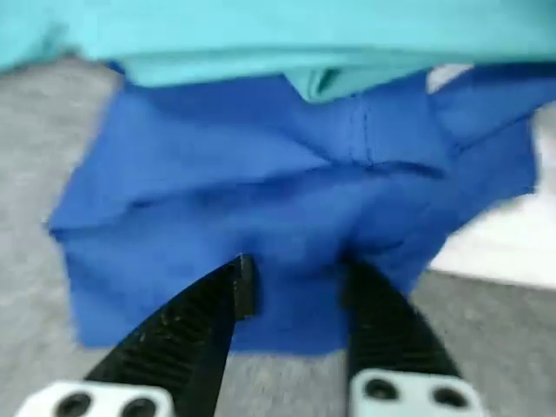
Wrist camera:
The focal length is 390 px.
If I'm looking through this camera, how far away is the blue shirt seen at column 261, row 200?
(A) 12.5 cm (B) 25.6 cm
(A)
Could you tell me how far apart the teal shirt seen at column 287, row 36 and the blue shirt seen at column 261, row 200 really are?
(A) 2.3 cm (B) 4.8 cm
(B)
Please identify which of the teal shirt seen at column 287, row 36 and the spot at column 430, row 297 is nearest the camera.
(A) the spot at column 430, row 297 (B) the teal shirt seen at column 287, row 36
(B)
